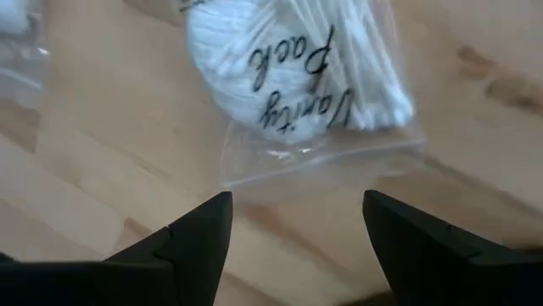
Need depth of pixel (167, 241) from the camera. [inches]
2.5

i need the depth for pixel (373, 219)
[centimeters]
9.7

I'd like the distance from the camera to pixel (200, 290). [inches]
2.8

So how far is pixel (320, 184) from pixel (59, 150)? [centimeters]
16.7

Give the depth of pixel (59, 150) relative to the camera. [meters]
0.175

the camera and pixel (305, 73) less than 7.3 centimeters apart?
no

